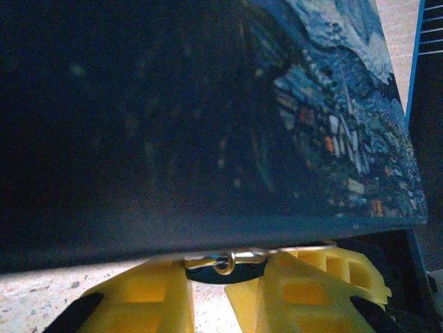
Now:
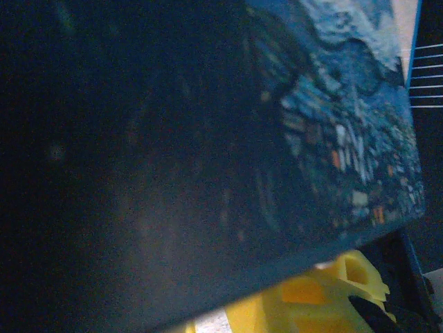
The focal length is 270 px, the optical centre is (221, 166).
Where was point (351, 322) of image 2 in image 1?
on the gripper
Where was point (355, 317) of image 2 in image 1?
on the gripper
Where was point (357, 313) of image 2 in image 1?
on the gripper
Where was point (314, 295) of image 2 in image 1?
on the gripper
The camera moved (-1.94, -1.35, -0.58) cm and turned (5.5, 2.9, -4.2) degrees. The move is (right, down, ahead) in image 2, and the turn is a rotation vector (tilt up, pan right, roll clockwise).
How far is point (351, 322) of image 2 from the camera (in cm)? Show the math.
In image 1: it moves with the camera, so can't triangulate
Estimated depth ≈ 5.3 cm
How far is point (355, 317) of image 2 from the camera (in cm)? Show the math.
In image 1: it moves with the camera, so can't triangulate
Estimated depth ≈ 5.5 cm
